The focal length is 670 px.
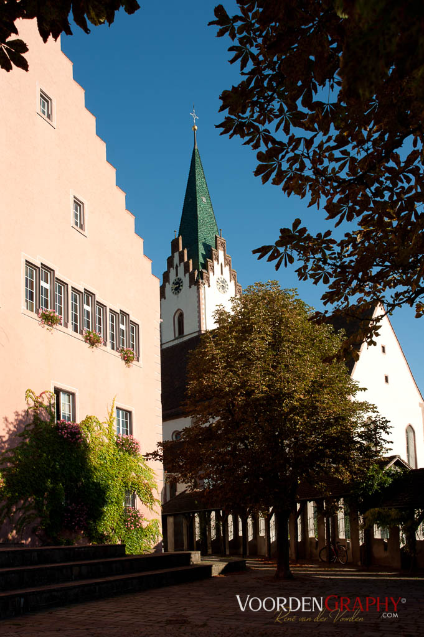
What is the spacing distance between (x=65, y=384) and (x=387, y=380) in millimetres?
25500

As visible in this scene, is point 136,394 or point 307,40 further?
point 136,394

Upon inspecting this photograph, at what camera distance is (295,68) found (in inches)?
187

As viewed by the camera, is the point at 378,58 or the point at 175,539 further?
the point at 175,539

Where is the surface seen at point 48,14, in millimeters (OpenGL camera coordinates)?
(-1016, 1888, -4137)

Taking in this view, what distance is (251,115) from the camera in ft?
21.4

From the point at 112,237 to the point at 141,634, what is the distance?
1618 cm

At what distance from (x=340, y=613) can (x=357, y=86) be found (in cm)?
954

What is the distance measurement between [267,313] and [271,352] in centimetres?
143

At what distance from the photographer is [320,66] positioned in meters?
4.55

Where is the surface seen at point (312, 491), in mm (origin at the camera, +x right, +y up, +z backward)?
(3967, -6862, -26375)

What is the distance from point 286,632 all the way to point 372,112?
6.27 meters

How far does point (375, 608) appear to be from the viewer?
11.0m

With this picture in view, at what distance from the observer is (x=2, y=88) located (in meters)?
17.6

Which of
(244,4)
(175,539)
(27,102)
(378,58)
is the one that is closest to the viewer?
(378,58)

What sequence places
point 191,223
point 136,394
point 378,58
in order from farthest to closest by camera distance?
1. point 191,223
2. point 136,394
3. point 378,58

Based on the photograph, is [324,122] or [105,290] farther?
[105,290]

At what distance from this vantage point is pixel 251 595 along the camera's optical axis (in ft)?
44.2

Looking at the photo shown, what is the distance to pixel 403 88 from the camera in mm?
5879

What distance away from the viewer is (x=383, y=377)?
39281mm

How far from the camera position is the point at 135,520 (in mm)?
20188

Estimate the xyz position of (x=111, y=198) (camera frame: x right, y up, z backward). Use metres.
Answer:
(-3.48, 4.18, -23.12)

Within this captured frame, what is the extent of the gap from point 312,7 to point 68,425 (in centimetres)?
1482
